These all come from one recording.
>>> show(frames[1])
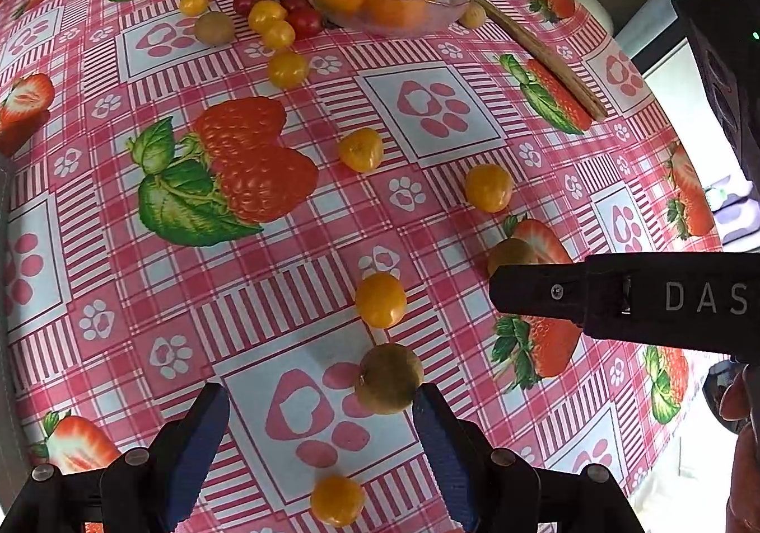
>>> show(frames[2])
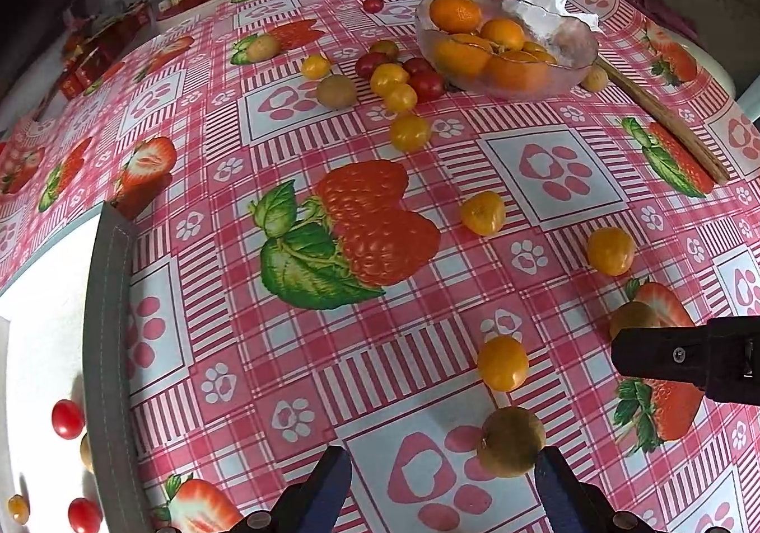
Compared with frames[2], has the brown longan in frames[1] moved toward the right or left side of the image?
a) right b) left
b

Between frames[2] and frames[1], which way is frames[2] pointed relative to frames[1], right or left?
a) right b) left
b

